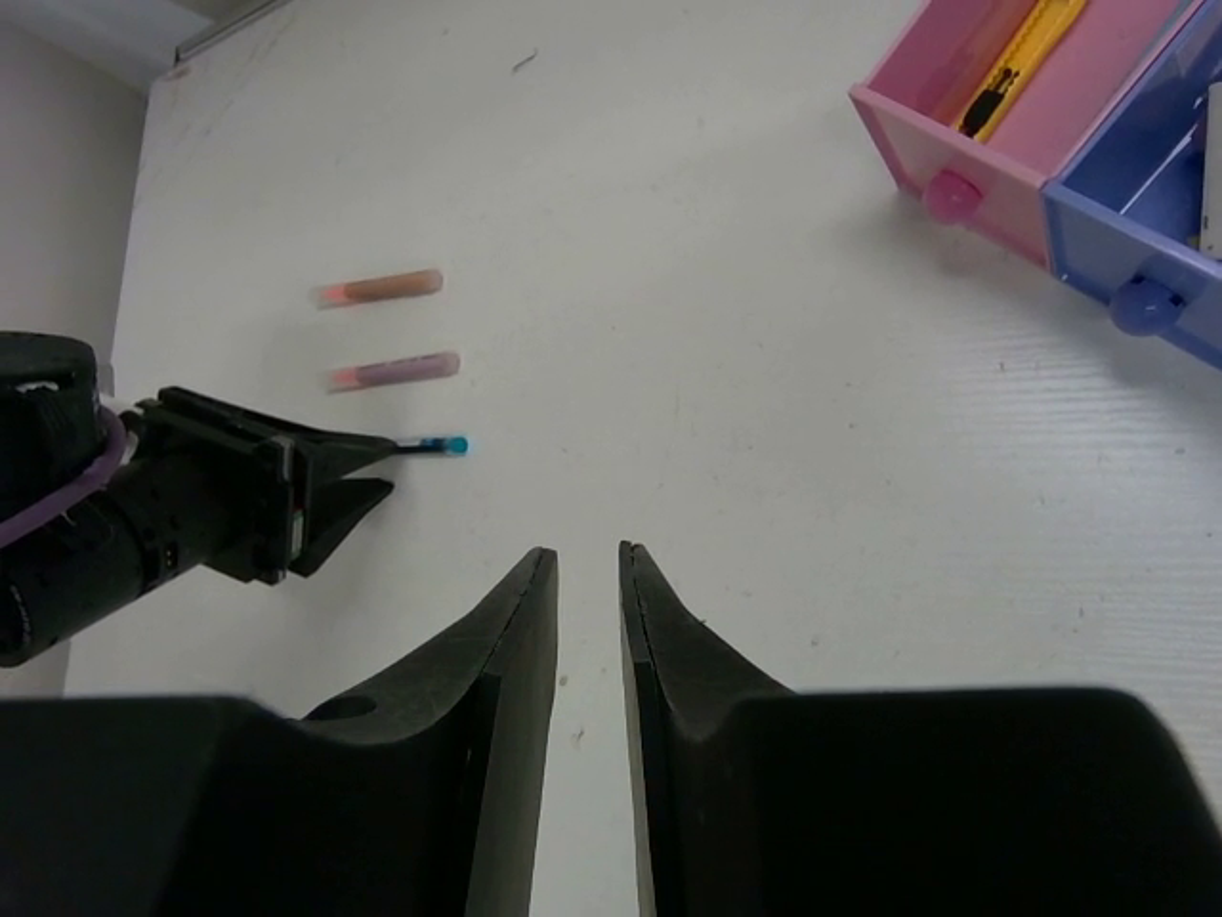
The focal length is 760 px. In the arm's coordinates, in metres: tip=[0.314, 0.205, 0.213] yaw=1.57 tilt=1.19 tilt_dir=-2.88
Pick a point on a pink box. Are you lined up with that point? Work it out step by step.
Pink box: pixel (982, 186)
Going straight down, the gripper lands at: (857, 601)
Error right in the image ≈ 0.069 m
Error up in the image ≈ 0.131 m
Image right, in the arm's axes = (cos(yaw), sin(yaw)) = (cos(1.57), sin(1.57)) = (0.001, 1.000)
Image up, in the arm's axes = (-sin(yaw), cos(yaw)) = (-1.000, 0.001)
Move = error right * image right + error up * image up = 0.069 * (0.001, 1.000) + 0.131 * (-1.000, 0.001) = (-0.131, 0.069) m
New position = tip + move = (0.314, 0.205) + (-0.131, 0.069) = (0.183, 0.274) m
Distance to move = sqrt((-0.131)^2 + 0.069^2) = 0.148 m
Lined up (within 0.02 m)? 0.148 >= 0.02, so no
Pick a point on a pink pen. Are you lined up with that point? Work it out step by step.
Pink pen: pixel (440, 363)
Going straight down, the gripper lands at: (857, 601)
Error right in the image ≈ -0.226 m
Error up in the image ≈ 0.146 m
Image right, in the arm's axes = (cos(yaw), sin(yaw)) = (cos(1.57), sin(1.57)) = (0.001, 1.000)
Image up, in the arm's axes = (-sin(yaw), cos(yaw)) = (-1.000, 0.001)
Move = error right * image right + error up * image up = -0.226 * (0.001, 1.000) + 0.146 * (-1.000, 0.001) = (-0.146, -0.226) m
New position = tip + move = (0.314, 0.205) + (-0.146, -0.226) = (0.168, -0.021) m
Distance to move = sqrt((-0.146)^2 + (-0.226)^2) = 0.269 m
Lined up (within 0.02 m)? 0.269 >= 0.02, so no
